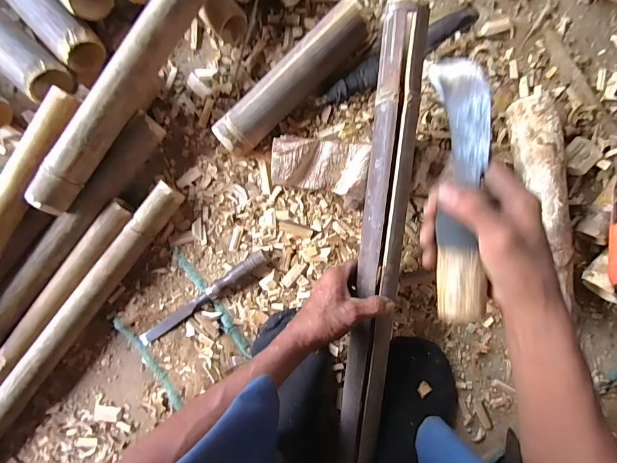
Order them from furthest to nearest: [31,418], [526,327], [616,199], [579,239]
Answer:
[31,418]
[579,239]
[616,199]
[526,327]

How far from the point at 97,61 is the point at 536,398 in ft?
2.270

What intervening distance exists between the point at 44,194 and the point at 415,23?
52.5 cm

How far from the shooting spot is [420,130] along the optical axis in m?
0.538

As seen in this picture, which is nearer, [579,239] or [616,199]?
[616,199]

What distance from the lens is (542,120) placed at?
18.55 inches

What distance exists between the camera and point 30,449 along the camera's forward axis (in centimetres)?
58.1

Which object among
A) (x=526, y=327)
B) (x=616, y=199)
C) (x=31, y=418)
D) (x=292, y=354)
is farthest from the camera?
(x=31, y=418)

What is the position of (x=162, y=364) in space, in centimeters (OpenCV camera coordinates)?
(-23.0, 21.0, 57.3)

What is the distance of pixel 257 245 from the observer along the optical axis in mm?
567

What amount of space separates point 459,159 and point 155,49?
1.356 ft

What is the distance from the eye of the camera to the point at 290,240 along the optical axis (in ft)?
1.831

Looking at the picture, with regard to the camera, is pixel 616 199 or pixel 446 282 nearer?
pixel 446 282

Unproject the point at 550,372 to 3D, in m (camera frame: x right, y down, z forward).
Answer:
(0.203, 0.118, 0.290)

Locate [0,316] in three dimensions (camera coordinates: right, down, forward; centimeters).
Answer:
(-44.6, 12.3, 53.9)

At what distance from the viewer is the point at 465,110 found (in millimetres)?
323

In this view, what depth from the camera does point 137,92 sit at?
507 mm

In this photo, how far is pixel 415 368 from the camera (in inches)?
20.47

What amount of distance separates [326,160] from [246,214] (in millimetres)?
153

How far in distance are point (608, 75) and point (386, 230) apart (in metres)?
0.419

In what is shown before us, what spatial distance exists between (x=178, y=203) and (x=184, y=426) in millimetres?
321

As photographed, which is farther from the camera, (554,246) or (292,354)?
(554,246)

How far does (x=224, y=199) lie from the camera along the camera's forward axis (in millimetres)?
570
